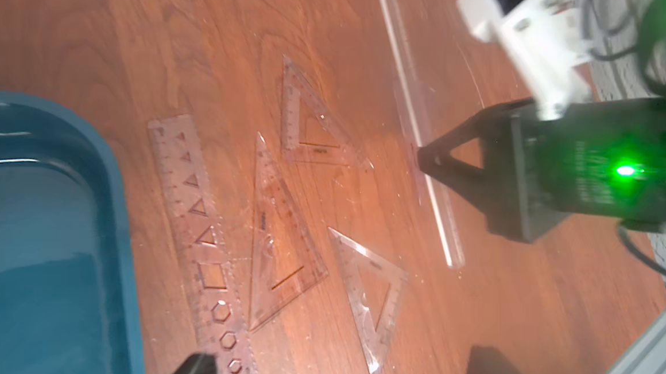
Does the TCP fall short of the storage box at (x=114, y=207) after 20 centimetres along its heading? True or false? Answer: False.
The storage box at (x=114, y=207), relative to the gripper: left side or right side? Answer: Left.
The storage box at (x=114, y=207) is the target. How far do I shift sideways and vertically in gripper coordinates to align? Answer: 11.9 centimetres left, 3.0 centimetres down.
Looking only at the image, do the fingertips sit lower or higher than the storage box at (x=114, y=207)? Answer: Lower.
